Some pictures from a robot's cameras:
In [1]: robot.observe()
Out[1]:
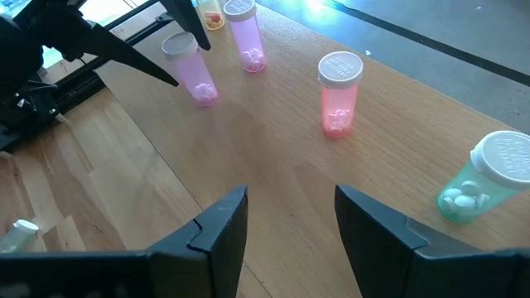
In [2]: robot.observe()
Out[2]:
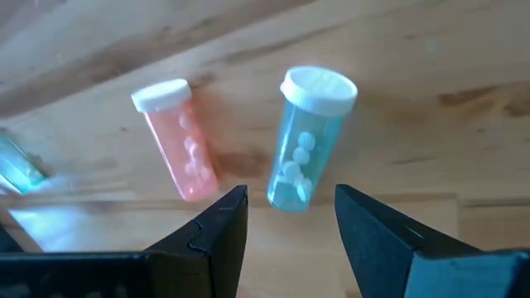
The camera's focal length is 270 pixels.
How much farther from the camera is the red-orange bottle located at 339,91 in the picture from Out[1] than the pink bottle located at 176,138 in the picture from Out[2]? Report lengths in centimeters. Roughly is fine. 2 cm
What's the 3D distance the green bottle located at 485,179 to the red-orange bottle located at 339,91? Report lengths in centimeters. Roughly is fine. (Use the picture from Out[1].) Roughly 9 cm
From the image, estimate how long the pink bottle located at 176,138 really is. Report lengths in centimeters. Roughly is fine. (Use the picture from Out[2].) Roughly 7 cm
